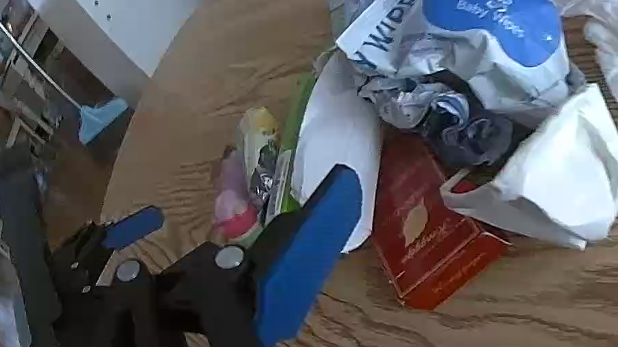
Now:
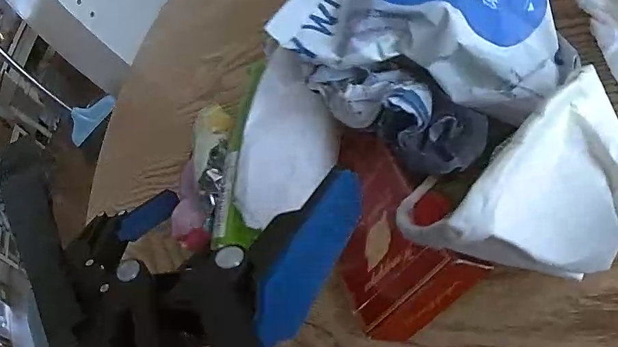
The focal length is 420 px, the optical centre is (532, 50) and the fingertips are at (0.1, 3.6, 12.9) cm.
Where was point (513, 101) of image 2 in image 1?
[533, 110]
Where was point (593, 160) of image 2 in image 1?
[595, 154]
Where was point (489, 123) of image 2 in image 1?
[513, 126]
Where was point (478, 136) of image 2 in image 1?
[504, 137]
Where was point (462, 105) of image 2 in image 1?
[492, 112]
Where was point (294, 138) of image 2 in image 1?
[345, 138]
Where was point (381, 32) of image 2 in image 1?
[432, 51]
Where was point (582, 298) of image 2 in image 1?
[583, 272]
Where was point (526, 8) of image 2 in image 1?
[545, 38]
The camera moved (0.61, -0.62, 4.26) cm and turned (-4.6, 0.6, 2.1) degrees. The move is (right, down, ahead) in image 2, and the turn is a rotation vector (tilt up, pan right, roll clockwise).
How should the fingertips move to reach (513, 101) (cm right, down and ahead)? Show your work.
In image 1: (533, 110)
Lens distortion: small
Without the rotation = (533, 110) rotated by (4.6, -0.6, -2.1) degrees = (530, 76)
Disparity in y = 76 - 101 = -25 px
Pixels from centre = 76 - 50 = 26 px
Depth = (focal length * move down - pixels from centre * move ahead) / disparity = (420 * (-0.62) - 26 * 4.26) / (-25) = (-260.4 - 110.76) / (-25) = -371.16 / (-25) = 14.8 cm
Right of the camera = (x - centre x) * depth / focal length = (513 - 532) * 14.8 / 420 = -0.7 cm
Down from the camera = (y - centre y) * depth / focal length = (101 - 50) * 14.8 / 420 = 1.8 cm
From the fingertips = (right, down, depth) - fingertips = (-0.7, 1.8, 14.8) - (0.1, 3.6, 12.9) = (-0.8, -1.8, 1.9) cm
Would the fingertips close on that exact spot? no
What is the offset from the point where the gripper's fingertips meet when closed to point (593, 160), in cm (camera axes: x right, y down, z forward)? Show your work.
In image 1: (595, 154)
Lens distortion: small
Without the rotation = (595, 154) rotated by (4.6, -0.6, -2.1) degrees = (593, 116)
Disparity in y = 116 - 160 = -44 px
Pixels from centre = 116 - 50 = 66 px
Depth = (focal length * move down - pixels from centre * move ahead) / disparity = (420 * (-0.62) - 66 * 4.26) / (-44) = (-260.4 - 281.16) / (-44) = -541.56 / (-44) = 12.3 cm
Right of the camera = (x - centre x) * depth / focal length = (593 - 532) * 12.3 / 420 = 1.8 cm
Down from the camera = (y - centre y) * depth / focal length = (160 - 50) * 12.3 / 420 = 3.2 cm
From the fingertips = (right, down, depth) - fingertips = (1.8, 3.2, 12.3) - (0.1, 3.6, 12.9) = (1.7, -0.4, -0.6) cm
Would the fingertips close on that exact spot? yes
